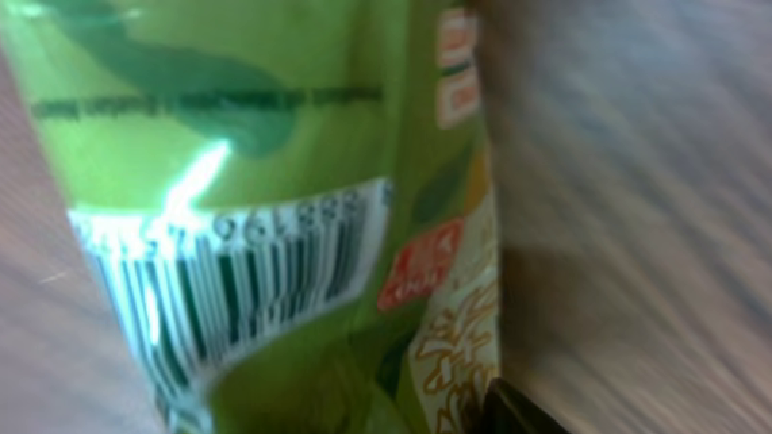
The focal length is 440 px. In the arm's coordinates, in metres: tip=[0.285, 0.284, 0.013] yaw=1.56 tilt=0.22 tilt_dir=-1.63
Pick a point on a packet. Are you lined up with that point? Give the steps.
Packet: at (261, 133)
Spot straight below the gripper: (391, 343)
Offset right in the image ≈ -0.009 m
Offset up in the image ≈ 0.061 m
Image right, in the arm's axes = (cos(yaw), sin(yaw)) = (cos(1.56), sin(1.56)) = (0.011, 1.000)
Image up, in the arm's axes = (-sin(yaw), cos(yaw)) = (-1.000, 0.011)
Move = offset right * image right + offset up * image up = -0.009 * (0.011, 1.000) + 0.061 * (-1.000, 0.011) = (-0.061, -0.008) m
Target = tip + move = (0.285, 0.284) + (-0.061, -0.008) = (0.224, 0.276) m
Length of the move = sqrt((-0.061)^2 + (-0.008)^2) = 0.062 m
Lined up (within 0.02 m)? 0.062 >= 0.02, so no
